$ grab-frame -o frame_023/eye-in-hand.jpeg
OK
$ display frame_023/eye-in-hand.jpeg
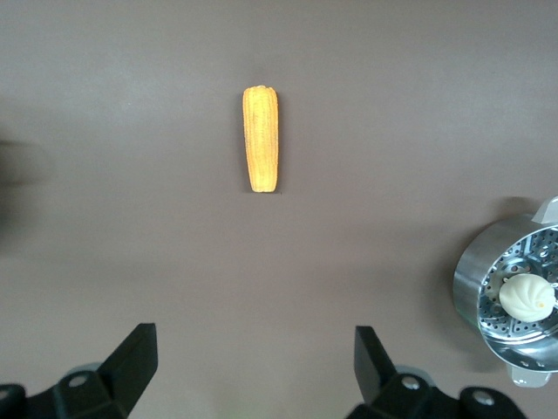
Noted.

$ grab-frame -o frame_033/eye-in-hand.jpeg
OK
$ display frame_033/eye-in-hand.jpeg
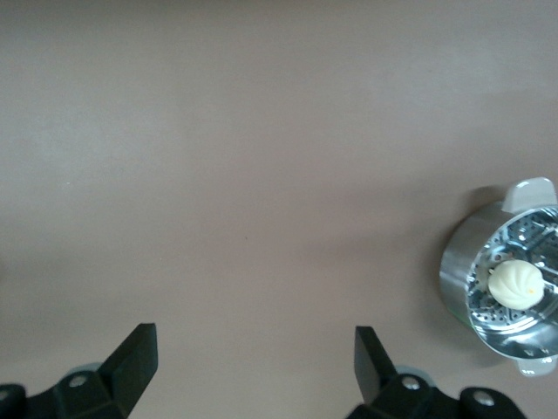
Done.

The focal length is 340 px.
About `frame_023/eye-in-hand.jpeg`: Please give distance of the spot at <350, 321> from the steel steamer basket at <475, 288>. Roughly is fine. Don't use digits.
two hundred six millimetres

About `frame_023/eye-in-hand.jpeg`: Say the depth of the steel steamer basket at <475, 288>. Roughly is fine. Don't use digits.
five hundred ten millimetres

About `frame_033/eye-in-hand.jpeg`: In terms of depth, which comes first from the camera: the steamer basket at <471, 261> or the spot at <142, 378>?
the spot at <142, 378>

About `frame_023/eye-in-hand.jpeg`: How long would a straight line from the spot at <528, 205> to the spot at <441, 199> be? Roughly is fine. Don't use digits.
one hundred forty-seven millimetres

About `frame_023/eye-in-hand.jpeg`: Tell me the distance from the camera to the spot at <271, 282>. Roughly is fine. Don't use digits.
five hundred seventy-eight millimetres

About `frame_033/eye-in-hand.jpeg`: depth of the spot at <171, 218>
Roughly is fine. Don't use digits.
five hundred eleven millimetres

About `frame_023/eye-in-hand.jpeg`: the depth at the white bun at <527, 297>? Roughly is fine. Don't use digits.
five hundred forty millimetres

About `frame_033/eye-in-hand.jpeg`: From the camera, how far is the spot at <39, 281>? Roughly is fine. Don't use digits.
five hundred fifteen millimetres

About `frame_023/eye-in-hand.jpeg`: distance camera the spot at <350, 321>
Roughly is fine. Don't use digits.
five hundred ninety-two millimetres

